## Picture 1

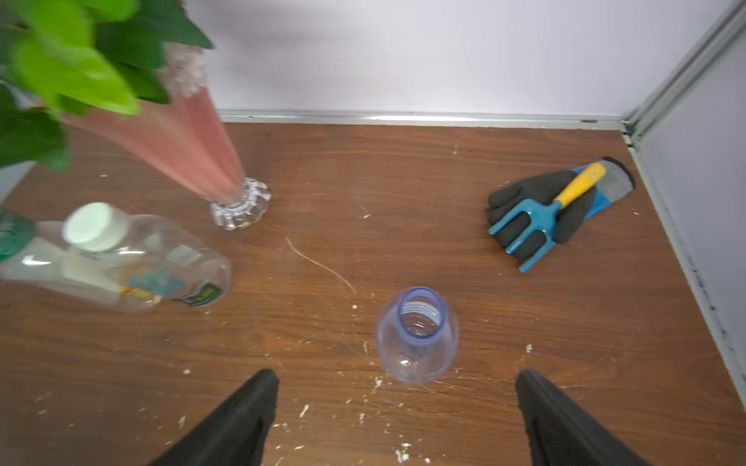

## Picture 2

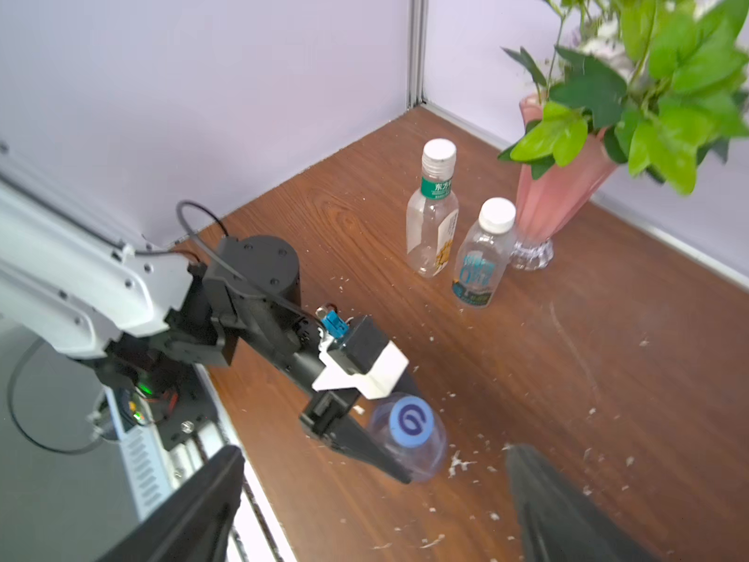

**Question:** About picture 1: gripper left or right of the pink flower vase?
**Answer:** Right

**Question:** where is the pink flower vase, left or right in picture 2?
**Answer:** Right

